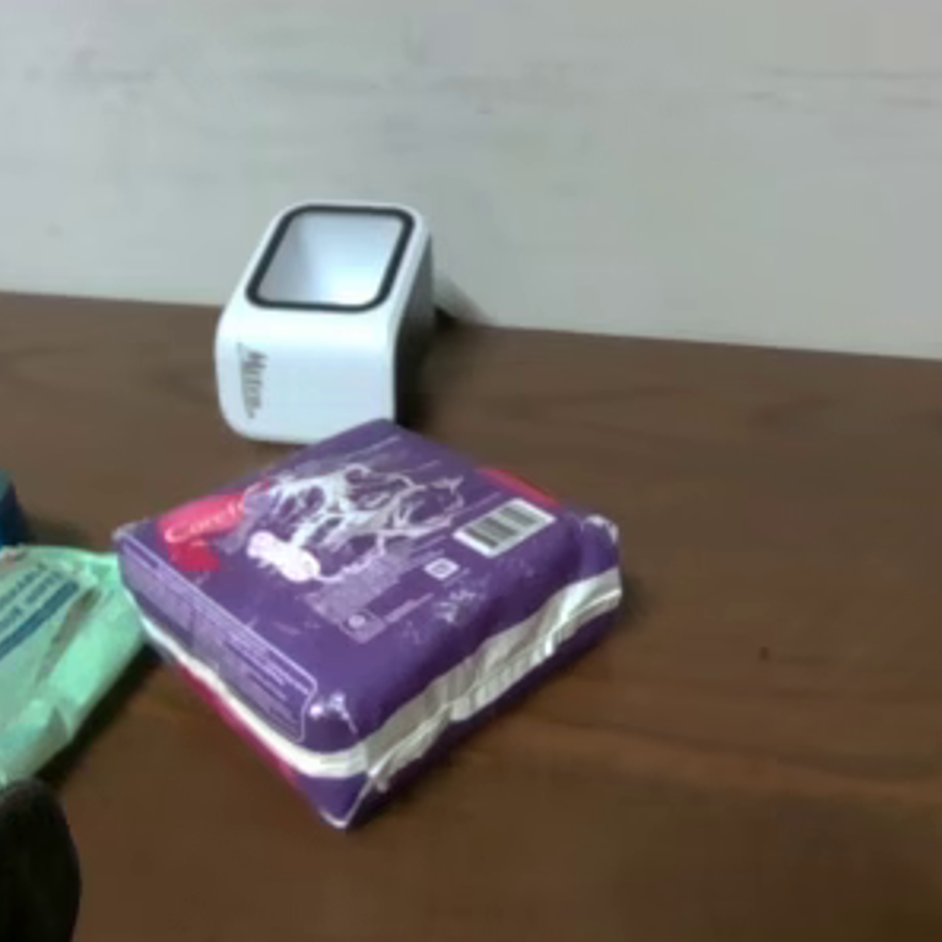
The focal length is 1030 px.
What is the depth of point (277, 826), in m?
0.30
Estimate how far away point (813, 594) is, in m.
0.40
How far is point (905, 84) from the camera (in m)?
0.52
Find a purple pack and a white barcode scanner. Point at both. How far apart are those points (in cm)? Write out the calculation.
Purple pack: pixel (372, 588), depth ~ 30.9 cm
White barcode scanner: pixel (325, 328), depth ~ 46.9 cm
Difference in the image plane ~ 11.4 cm
Depth difference = 46.9 - 30.9 = 16.0 cm
Distance = sqrt(difference in the image plane**2 + depth difference**2) = sqrt(11.4**2 + 16.0**2) = 19.6 cm
